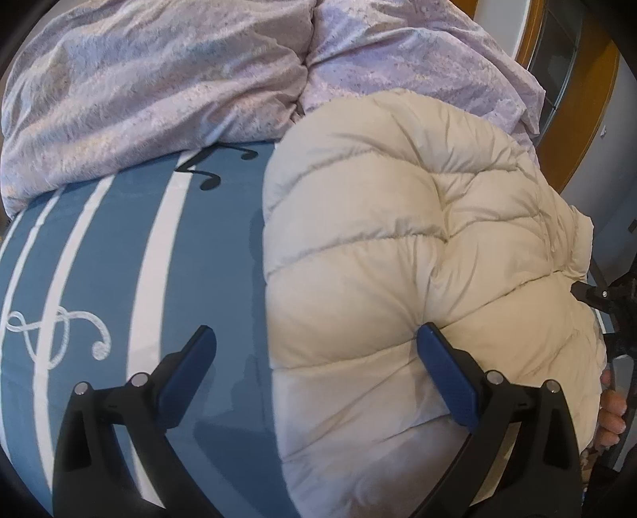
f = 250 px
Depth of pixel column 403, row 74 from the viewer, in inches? 9.8 inches
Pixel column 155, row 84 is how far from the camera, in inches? 7.8 inches
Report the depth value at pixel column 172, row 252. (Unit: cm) 18.3 centimeters
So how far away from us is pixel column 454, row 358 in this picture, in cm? 7.7 centimeters
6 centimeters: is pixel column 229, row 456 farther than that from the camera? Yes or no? yes
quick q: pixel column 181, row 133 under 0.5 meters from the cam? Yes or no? yes
